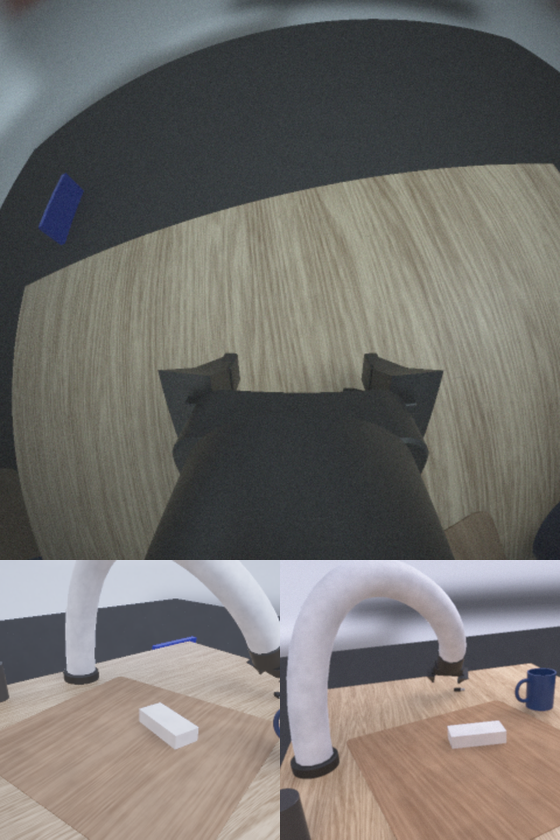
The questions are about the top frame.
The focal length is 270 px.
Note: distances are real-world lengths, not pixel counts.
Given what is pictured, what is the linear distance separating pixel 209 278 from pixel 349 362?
0.416ft

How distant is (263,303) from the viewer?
0.195 metres

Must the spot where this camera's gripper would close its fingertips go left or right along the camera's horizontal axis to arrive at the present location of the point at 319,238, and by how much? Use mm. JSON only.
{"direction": "right", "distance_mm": 19}

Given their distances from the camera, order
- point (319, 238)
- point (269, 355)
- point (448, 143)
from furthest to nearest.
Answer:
1. point (448, 143)
2. point (319, 238)
3. point (269, 355)

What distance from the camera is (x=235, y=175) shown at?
4.063 ft

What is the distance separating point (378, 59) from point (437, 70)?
0.519 metres

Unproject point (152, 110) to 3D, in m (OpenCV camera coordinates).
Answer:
(-1.201, -1.548, 1.924)

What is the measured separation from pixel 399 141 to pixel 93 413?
147.7 cm

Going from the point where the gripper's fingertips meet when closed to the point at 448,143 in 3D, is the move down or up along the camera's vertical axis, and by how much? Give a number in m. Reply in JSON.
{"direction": "up", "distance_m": 0.780}

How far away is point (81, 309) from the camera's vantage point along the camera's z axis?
236 millimetres

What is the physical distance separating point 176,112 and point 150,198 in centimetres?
99.2

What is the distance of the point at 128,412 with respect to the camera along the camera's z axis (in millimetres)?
181

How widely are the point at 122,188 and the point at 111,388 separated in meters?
1.685

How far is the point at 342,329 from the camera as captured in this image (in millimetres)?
175

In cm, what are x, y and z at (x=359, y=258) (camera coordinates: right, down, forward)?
(6.0, -1.6, 19.3)

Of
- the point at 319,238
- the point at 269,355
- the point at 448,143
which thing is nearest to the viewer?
the point at 269,355

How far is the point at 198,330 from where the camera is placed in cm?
19.7

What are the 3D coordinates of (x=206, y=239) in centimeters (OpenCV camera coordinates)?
(-6.6, -3.6, 23.1)

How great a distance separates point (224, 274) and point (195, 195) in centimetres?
117.3

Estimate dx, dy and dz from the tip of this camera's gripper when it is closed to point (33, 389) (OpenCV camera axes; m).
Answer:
(-0.321, 0.085, 0.068)

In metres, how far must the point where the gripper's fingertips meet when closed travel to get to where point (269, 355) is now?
0.040

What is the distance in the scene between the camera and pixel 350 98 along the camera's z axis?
4.489ft

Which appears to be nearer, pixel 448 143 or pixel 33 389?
pixel 33 389

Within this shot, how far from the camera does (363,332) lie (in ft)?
0.563

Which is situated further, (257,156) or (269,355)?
(257,156)

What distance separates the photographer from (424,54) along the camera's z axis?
5.280 ft
